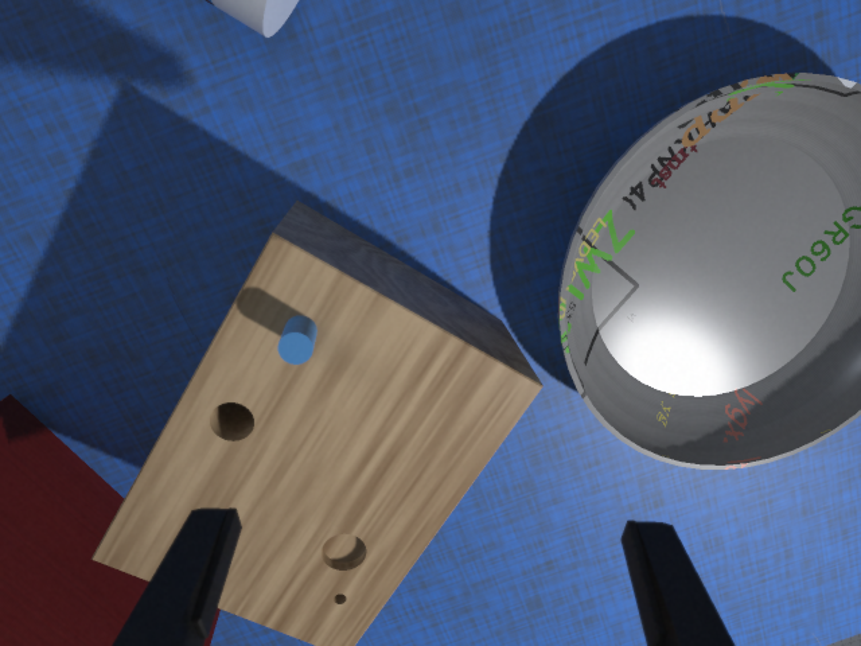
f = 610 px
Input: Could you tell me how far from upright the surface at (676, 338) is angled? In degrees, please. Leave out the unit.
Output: 90
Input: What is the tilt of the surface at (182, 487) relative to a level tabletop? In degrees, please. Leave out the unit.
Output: 0
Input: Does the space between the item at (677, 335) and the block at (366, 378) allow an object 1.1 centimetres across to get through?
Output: yes
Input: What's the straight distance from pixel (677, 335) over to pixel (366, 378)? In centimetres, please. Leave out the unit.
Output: 13.6
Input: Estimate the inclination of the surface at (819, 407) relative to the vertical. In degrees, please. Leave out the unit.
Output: 32
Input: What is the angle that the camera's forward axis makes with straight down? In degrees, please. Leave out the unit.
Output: 20
